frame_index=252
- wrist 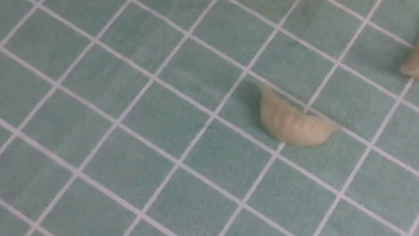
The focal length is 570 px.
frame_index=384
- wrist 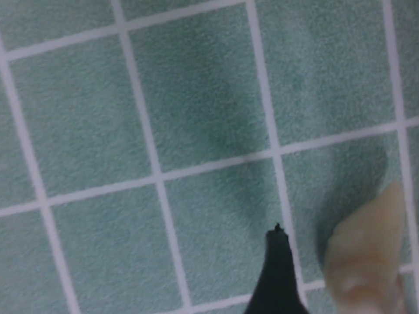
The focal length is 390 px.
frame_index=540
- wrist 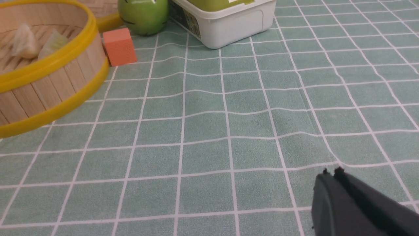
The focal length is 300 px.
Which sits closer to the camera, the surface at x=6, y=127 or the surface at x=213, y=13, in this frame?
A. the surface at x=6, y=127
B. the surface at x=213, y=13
A
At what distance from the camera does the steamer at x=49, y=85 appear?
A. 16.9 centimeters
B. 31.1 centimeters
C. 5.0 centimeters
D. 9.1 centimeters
B
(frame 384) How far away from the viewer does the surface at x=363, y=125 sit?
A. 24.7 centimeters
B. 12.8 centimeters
B
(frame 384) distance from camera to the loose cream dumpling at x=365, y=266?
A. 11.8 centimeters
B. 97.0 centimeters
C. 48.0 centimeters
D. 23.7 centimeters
A
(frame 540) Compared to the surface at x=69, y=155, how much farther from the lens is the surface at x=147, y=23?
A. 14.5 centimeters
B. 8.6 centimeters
A
